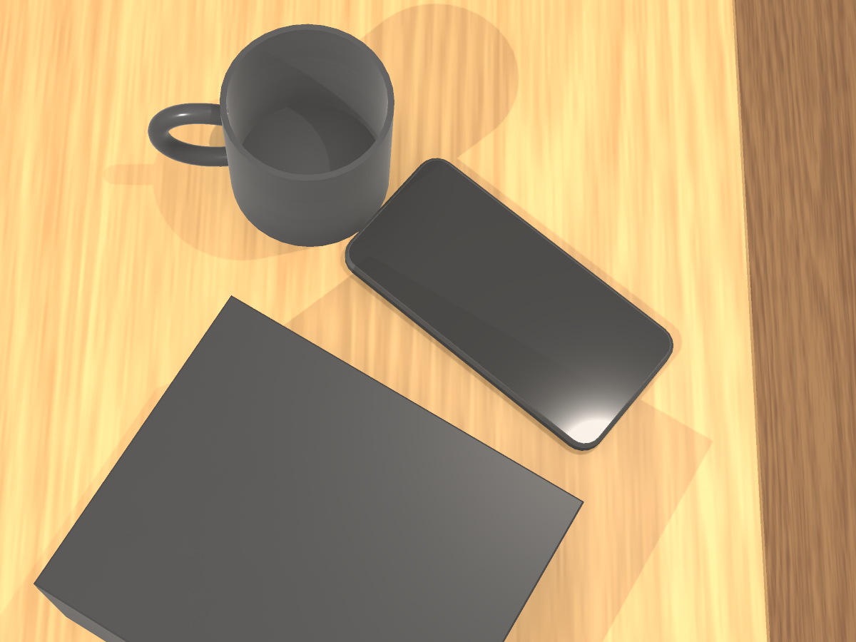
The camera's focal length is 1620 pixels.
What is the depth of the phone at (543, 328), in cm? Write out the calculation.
True span ≈ 15.8 cm
Opposite edges: (386, 202), (634, 401)
Span in pixels = √((634 - 386)² + (401 - 202)²) = 318 px
Distance from the camera = focal length × true span / span in pixels = 1620 × 15.8 / 318 = 80.5 cm
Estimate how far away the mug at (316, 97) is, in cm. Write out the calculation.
True span ≈ 10.3 cm
Opposite edges: (236, 200), (361, 41)
Span in pixels = √((361 - 236)² + (200 - 41)²) = 202 px
Distance from the camera = focal length × true span / span in pixels = 1620 × 10.3 / 202 = 82.6 cm
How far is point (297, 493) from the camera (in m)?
0.684
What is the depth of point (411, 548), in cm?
67.8
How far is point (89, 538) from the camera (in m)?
0.673
